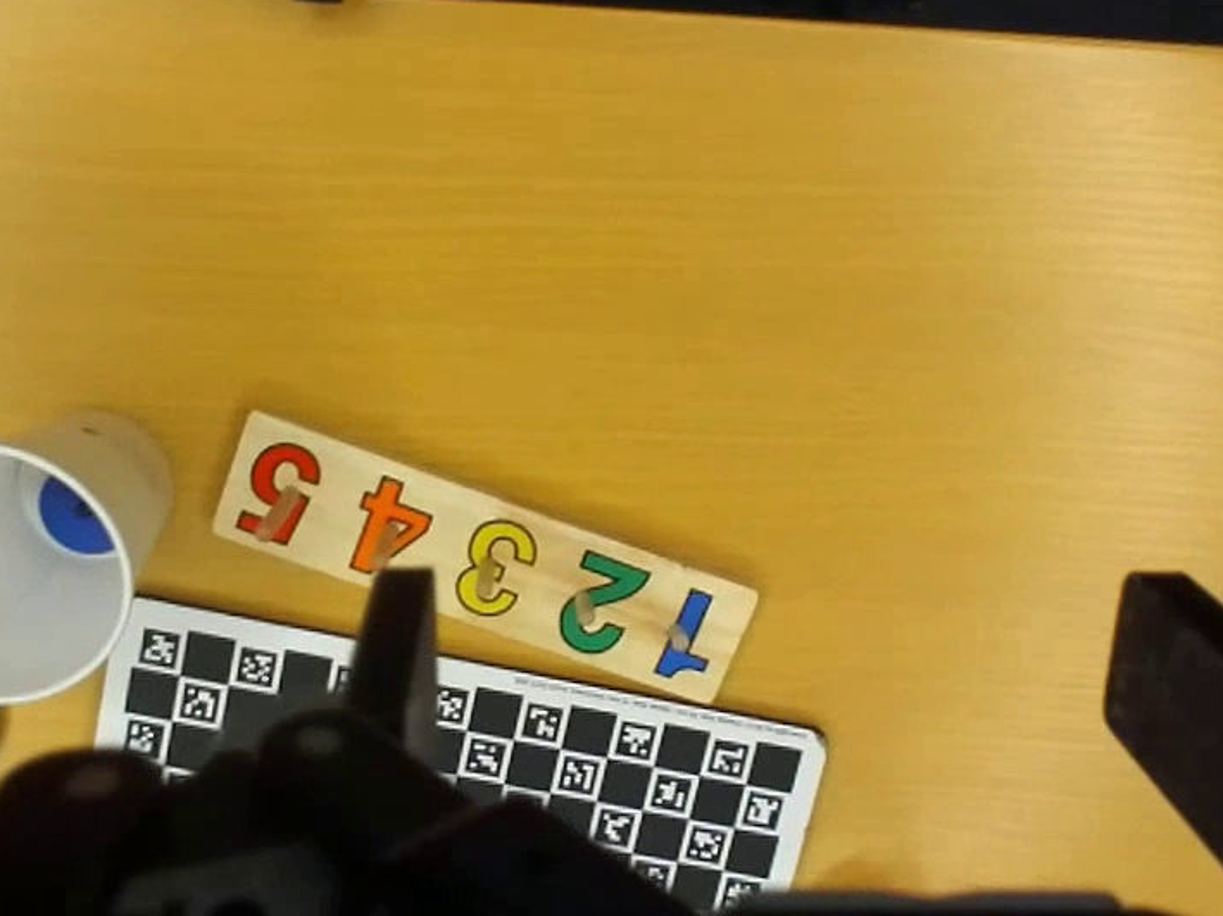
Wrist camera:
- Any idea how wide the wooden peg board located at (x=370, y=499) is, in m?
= 0.05
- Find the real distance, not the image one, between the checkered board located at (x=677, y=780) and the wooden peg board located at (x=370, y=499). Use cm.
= 18
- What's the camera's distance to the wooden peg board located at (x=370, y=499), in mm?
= 496
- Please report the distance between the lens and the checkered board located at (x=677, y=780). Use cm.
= 53
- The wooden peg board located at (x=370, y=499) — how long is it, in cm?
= 21
